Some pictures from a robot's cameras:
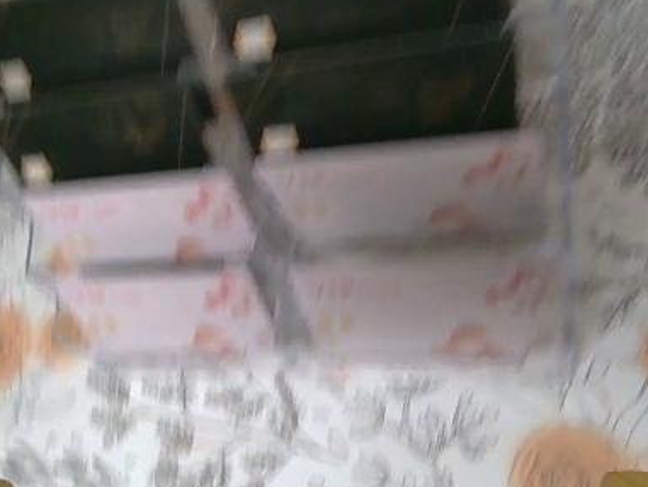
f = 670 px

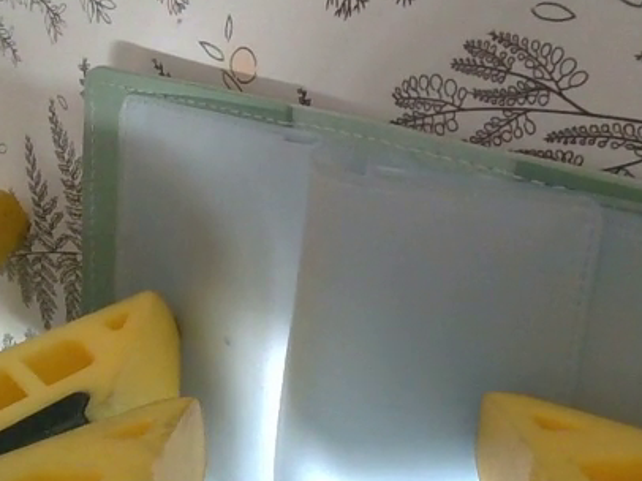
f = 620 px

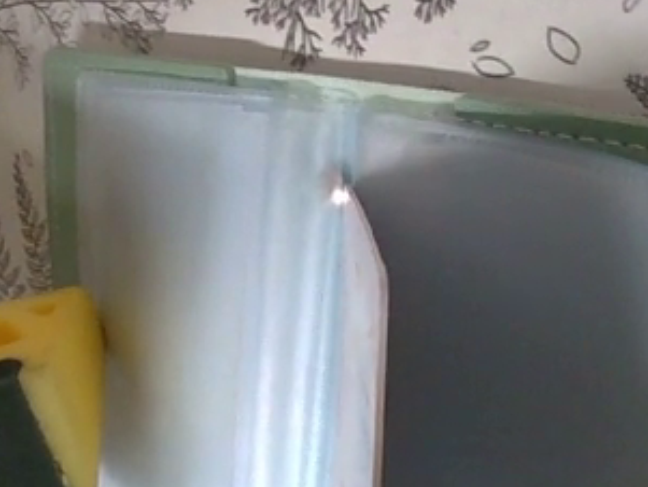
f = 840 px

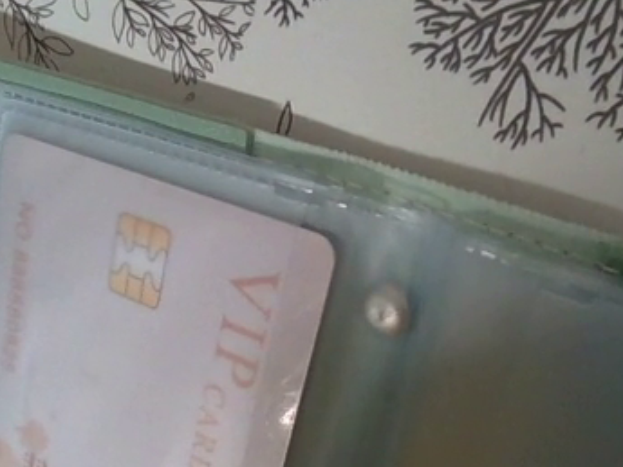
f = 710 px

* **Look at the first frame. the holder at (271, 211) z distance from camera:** 225 mm
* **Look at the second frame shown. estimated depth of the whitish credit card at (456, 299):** 99 mm
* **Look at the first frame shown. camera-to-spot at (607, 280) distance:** 236 mm
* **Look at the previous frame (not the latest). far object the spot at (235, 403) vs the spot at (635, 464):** the spot at (235, 403)
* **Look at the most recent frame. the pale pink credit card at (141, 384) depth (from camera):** 105 mm
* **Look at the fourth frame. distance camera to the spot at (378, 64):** 86 mm
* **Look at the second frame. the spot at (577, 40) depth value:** 84 mm
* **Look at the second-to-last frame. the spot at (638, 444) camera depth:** 93 mm
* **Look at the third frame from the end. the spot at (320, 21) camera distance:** 110 mm
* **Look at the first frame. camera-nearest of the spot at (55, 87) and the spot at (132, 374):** the spot at (55, 87)
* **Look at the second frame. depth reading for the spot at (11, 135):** 184 mm
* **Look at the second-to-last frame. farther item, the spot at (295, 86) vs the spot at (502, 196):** the spot at (295, 86)
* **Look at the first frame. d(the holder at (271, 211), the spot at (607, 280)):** 121 mm
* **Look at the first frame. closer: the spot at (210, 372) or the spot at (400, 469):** the spot at (400, 469)
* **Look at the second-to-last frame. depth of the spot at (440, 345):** 112 mm
